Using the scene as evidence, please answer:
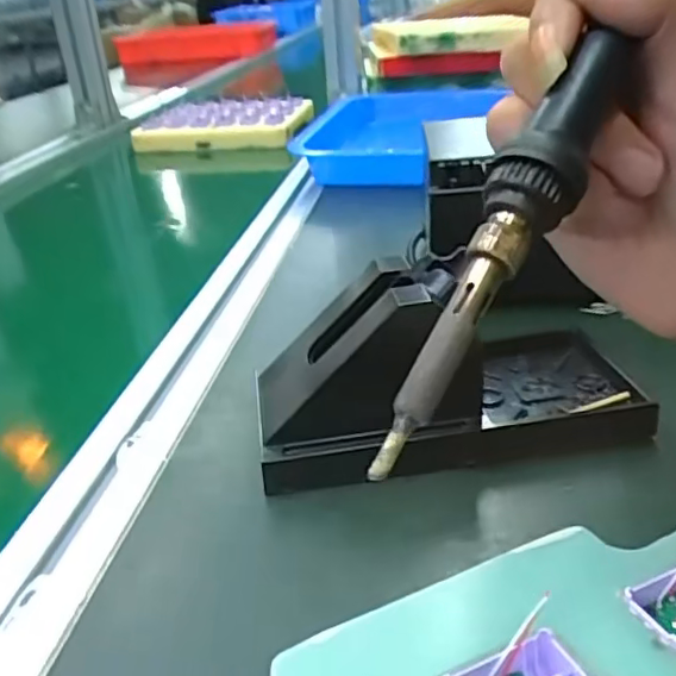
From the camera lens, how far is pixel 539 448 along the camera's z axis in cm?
27.2

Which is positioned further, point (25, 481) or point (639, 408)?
point (25, 481)

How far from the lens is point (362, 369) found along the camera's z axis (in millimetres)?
272

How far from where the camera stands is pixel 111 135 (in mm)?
935

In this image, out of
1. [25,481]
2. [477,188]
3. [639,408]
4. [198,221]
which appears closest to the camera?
[639,408]

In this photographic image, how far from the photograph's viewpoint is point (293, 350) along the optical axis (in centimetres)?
30.0

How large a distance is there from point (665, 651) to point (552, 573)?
0.033m

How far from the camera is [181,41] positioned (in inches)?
65.53

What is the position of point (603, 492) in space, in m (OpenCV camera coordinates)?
(0.105, 0.061, 0.272)

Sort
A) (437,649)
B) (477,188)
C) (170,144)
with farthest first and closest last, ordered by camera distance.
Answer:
(170,144), (477,188), (437,649)

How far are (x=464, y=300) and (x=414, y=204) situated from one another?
1.533ft

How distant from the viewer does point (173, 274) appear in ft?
3.765

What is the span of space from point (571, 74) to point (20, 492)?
1.306 meters

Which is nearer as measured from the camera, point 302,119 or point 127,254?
point 302,119

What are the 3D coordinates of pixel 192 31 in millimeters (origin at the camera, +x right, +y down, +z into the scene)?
(-346, -728, 1641)

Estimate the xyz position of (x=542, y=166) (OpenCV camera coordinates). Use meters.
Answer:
(0.047, -0.040, 0.159)

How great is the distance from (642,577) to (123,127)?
910 millimetres

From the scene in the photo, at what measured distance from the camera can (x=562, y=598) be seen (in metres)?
0.182

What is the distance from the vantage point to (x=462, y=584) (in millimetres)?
186

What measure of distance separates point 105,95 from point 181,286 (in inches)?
13.61

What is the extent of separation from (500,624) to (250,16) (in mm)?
2252

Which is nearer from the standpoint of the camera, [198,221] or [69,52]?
[69,52]

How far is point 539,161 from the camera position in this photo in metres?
0.160
